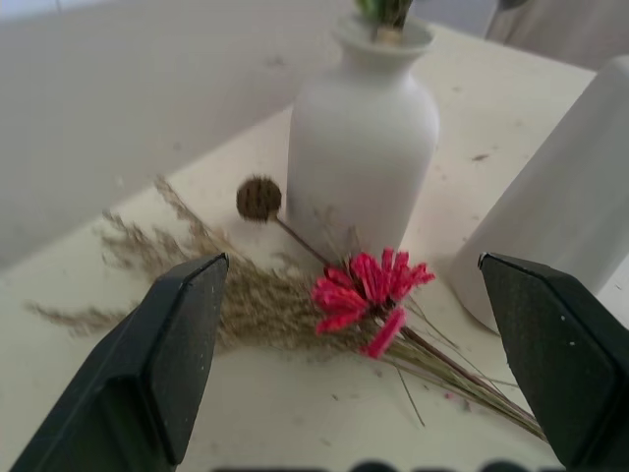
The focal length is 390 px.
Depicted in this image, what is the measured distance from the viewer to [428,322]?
0.767 feet

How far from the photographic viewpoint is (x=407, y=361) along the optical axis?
0.20m

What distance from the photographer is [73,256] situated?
24.0 centimetres

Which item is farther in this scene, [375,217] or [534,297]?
[375,217]

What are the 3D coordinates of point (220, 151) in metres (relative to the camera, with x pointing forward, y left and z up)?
(0.329, 0.080, 0.073)

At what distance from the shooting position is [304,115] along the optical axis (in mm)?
186

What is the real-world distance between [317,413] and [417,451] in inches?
1.99

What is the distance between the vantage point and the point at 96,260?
23.8 cm

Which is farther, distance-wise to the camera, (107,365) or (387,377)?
(387,377)

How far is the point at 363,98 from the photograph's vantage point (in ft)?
0.56

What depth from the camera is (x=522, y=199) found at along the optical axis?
0.610ft

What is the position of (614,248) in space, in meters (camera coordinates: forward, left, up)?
(0.171, -0.134, -0.005)

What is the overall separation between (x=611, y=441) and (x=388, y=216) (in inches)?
5.98

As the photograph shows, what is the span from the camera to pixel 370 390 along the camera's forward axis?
0.20 m

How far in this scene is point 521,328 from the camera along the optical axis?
85mm

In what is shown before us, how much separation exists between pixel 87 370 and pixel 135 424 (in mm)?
12

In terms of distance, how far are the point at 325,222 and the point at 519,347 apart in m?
0.13

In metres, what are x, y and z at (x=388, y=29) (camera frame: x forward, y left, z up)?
(0.175, -0.034, 0.095)

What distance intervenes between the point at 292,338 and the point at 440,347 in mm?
87

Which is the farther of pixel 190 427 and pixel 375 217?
pixel 375 217

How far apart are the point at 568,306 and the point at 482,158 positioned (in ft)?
1.08
